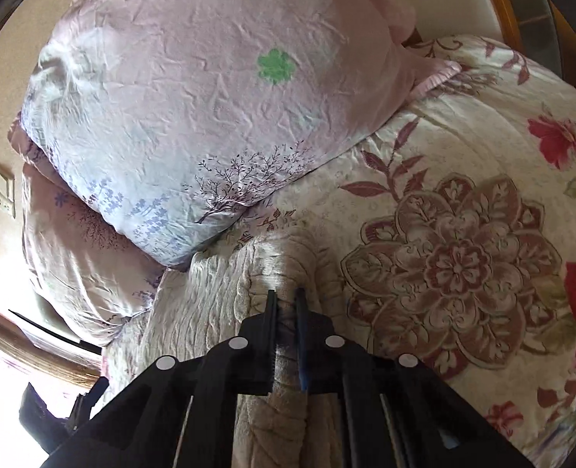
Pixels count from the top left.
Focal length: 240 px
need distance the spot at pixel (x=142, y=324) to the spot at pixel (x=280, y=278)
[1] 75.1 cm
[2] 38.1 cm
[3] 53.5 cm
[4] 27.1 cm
2
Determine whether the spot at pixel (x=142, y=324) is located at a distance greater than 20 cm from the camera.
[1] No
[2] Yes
2
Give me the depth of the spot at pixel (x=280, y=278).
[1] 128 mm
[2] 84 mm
1
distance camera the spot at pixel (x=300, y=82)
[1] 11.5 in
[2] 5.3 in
2
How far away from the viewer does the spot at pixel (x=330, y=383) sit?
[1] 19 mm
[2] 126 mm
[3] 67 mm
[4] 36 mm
3
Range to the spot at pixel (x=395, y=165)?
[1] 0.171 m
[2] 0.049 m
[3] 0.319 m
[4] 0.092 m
1
